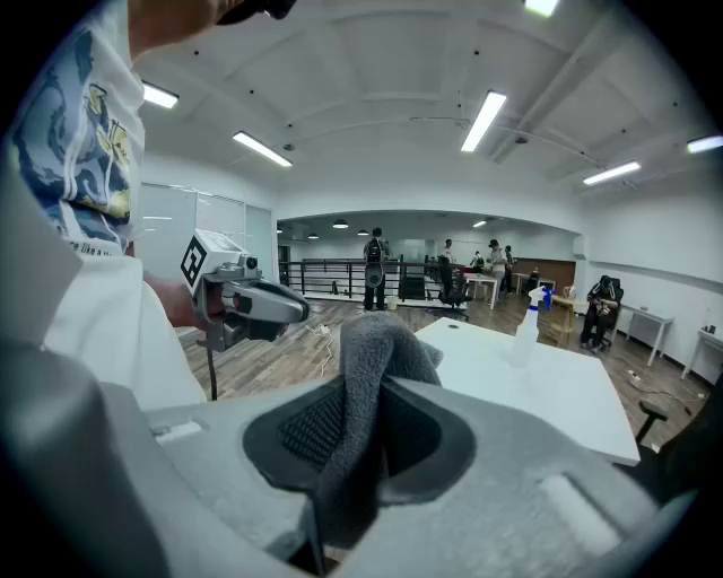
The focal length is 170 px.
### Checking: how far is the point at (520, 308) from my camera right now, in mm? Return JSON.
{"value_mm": 3381}

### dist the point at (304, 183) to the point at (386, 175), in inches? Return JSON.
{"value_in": 74.7}

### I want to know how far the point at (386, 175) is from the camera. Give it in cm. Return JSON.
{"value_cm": 314.8}

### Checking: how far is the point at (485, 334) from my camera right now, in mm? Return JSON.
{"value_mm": 752}

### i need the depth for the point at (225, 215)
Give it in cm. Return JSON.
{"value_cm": 256.3}

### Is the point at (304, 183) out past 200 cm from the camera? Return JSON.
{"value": true}

